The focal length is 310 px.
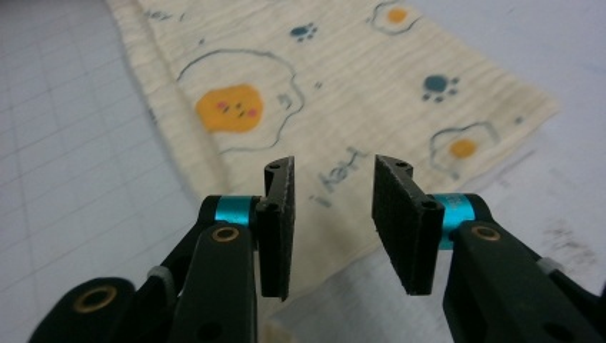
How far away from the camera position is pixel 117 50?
0.676 feet

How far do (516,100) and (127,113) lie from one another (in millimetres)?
207

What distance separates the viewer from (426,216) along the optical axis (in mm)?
71

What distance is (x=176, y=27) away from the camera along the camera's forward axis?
8.33 inches

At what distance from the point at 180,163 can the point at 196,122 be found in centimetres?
2.6

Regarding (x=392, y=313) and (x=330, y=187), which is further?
(x=330, y=187)

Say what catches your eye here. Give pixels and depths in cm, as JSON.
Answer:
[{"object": "cream printed cloth", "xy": [343, 100], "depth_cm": 16.4}]

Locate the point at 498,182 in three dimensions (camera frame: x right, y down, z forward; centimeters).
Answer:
(8.4, 0.4, 13.2)

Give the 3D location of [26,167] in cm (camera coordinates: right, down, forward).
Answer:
(-14.7, -0.2, 16.4)

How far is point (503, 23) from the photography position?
0.18 meters

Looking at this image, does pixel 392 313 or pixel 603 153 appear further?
pixel 603 153

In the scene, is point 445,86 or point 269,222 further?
point 445,86

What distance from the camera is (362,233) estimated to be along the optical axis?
128mm

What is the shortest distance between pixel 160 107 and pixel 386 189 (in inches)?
5.52

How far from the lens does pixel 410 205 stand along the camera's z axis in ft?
0.25

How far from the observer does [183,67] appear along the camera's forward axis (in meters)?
0.19

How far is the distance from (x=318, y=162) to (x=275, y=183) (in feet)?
0.21

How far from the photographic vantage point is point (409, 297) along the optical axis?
11.4 centimetres
